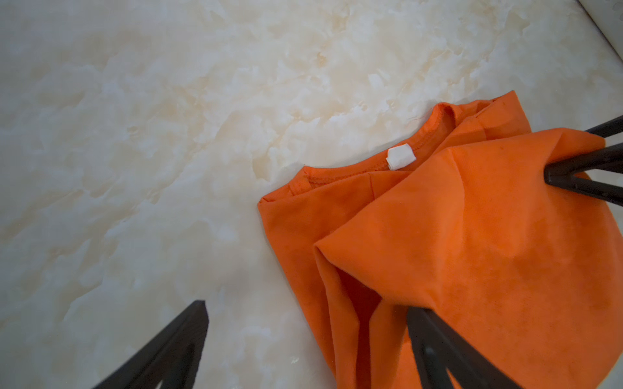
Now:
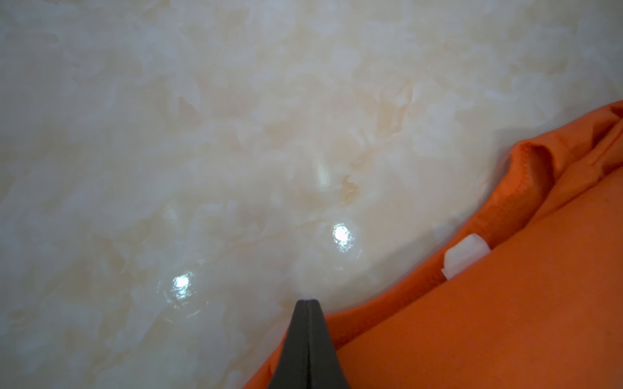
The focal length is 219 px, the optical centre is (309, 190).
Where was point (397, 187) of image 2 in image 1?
[347, 57]
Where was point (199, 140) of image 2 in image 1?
[228, 34]
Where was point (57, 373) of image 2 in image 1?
[168, 156]
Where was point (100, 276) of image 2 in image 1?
[181, 107]
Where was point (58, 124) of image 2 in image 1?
[131, 25]
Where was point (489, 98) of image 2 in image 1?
[390, 14]
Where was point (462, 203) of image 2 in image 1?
[381, 64]
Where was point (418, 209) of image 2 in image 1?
[359, 67]
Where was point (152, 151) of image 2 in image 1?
[199, 40]
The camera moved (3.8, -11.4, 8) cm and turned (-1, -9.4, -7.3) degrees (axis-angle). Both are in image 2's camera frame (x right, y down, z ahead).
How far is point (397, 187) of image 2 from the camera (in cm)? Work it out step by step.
Same point in image 1: (347, 57)
Lens distortion: small, but non-square pixels can throw off triangulation
Depth by eye ≈ 11.8 cm
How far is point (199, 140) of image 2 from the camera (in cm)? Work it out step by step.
Same point in image 1: (228, 34)
Lens distortion: small, but non-square pixels can throw off triangulation
Depth by eye ≈ 12.0 cm
